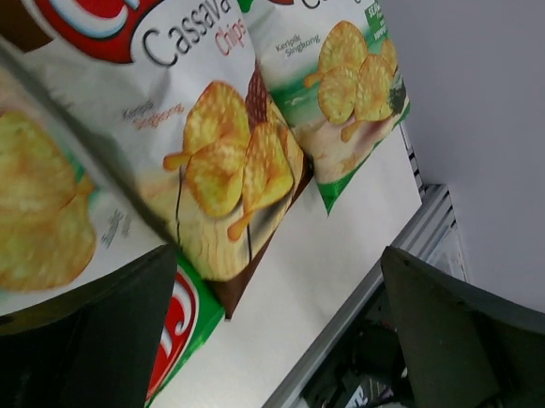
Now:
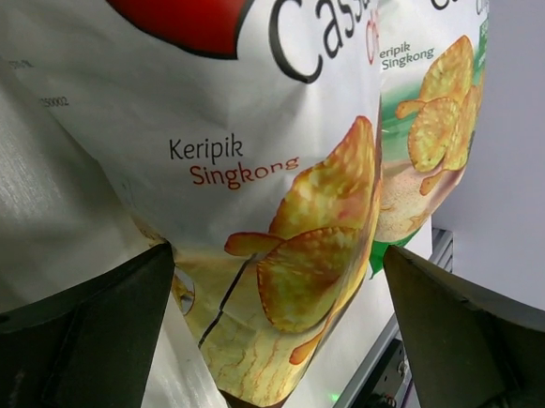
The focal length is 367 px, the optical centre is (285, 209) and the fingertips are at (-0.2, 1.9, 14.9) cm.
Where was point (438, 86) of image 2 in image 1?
[331, 60]
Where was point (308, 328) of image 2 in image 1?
[230, 212]
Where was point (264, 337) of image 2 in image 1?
[206, 224]
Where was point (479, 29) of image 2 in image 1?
[365, 12]
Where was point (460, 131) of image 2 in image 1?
[367, 90]
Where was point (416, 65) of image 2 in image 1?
[310, 48]
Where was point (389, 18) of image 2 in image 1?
[278, 21]
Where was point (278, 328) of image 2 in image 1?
[212, 215]
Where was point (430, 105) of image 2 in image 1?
[328, 74]
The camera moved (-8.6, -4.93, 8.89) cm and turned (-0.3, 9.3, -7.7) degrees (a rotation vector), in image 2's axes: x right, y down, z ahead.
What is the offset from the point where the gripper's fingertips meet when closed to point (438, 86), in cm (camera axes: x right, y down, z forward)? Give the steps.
In image 1: (331, 60)
Lens distortion: small
Without the rotation = (331, 60) rotated by (0.3, -9.3, 7.7) degrees = (291, 63)
Shift in x = 291 - 438 = -147 px
Pixels from centre = 291 - 285 = 6 px
Depth = (focal length * move right - pixels from centre * move ahead) / shift = (367 * (-8.6) - 6 * 8.89) / (-147) = (-3156.2 - 53.34) / (-147) = -3209.54 / (-147) = 21.8 cm
Right of the camera = (x - centre x) * depth / focal length = (438 - 285) * 21.8 / 367 = 9.1 cm
Down from the camera = (y - centre y) * depth / focal length = (86 - 209) * 21.8 / 367 = -7.3 cm
From the fingertips = (right, down, depth) - fingertips = (9.1, -7.3, 21.8) - (-0.2, 1.9, 14.9) = (9.3, -9.2, 6.9) cm
Would closing now pinch that exact spot? no
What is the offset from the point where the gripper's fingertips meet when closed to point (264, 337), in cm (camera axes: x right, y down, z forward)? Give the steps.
In image 1: (206, 224)
Lens distortion: small
Without the rotation = (206, 224) rotated by (0.3, -9.3, 7.7) degrees = (140, 207)
Shift in y = 207 - 337 = -130 px
Pixels from centre = 207 - 209 = -2 px
Depth = (focal length * move down - pixels from centre * move ahead) / shift = (367 * (-4.93) - (-2) * 8.89) / (-130) = (-1809.31 - (-17.78)) / (-130) = -1791.53 / (-130) = 13.8 cm
Right of the camera = (x - centre x) * depth / focal length = (264 - 285) * 13.8 / 367 = -0.8 cm
Down from the camera = (y - centre y) * depth / focal length = (337 - 209) * 13.8 / 367 = 4.8 cm
From the fingertips = (right, down, depth) - fingertips = (-0.8, 4.8, 13.8) - (-0.2, 1.9, 14.9) = (-0.6, 2.9, -1.1) cm
Would closing now pinch that exact spot? maybe
